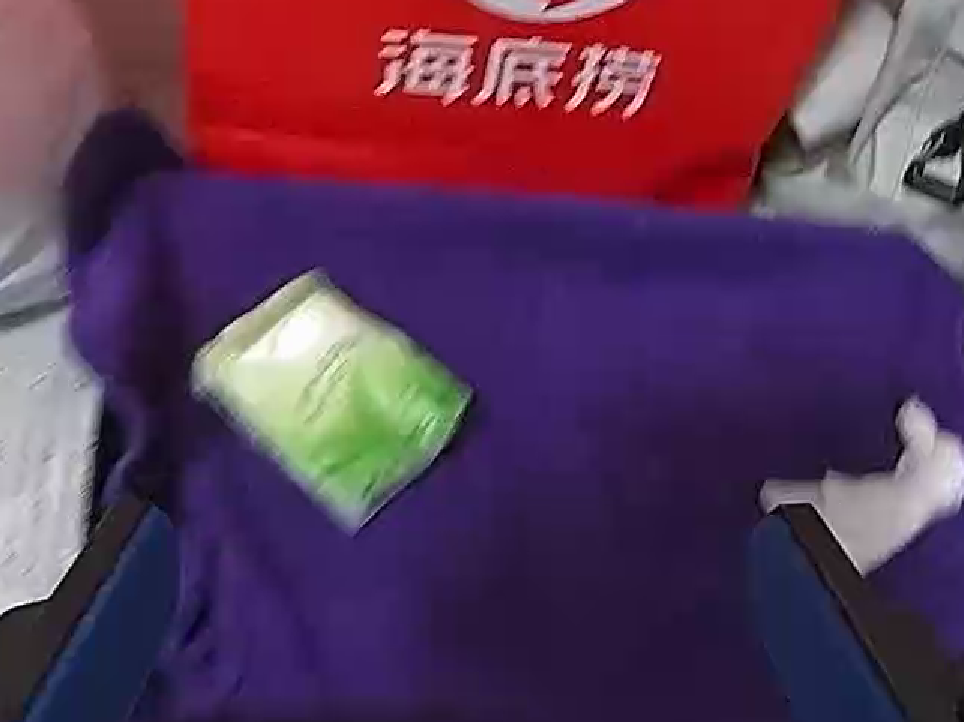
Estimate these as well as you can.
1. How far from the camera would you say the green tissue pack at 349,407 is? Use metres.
Estimated at 0.286 metres.
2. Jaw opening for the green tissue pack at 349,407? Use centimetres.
7.5 centimetres or so.
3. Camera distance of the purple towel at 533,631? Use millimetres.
272 millimetres or so.
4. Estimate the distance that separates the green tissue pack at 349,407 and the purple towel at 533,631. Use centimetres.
Best guess: 9.1 centimetres.
